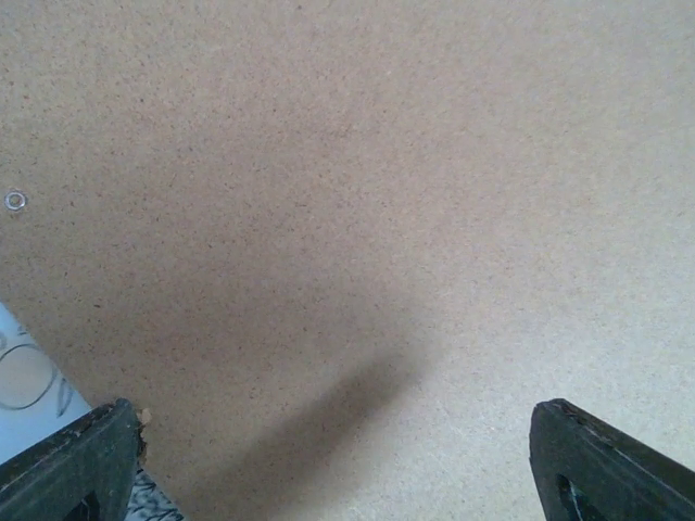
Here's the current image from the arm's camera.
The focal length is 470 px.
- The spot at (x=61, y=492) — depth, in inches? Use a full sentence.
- Seen from the camera, the spot at (x=61, y=492) lies at a depth of 2.7 inches.
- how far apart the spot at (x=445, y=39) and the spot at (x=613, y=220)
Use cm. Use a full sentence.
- Between the spot at (x=445, y=39) and the spot at (x=613, y=220), the distance is 8.3 centimeters.
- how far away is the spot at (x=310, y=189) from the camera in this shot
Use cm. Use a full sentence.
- The spot at (x=310, y=189) lies at roughly 11.7 centimeters from the camera.
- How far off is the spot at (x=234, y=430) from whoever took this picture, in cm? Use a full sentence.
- In this image, the depth of the spot at (x=234, y=430) is roughly 10.3 centimeters.
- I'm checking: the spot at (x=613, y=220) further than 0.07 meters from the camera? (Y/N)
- Y
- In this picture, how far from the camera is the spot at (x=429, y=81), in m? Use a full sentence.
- Measured from the camera, the spot at (x=429, y=81) is 0.136 meters away.
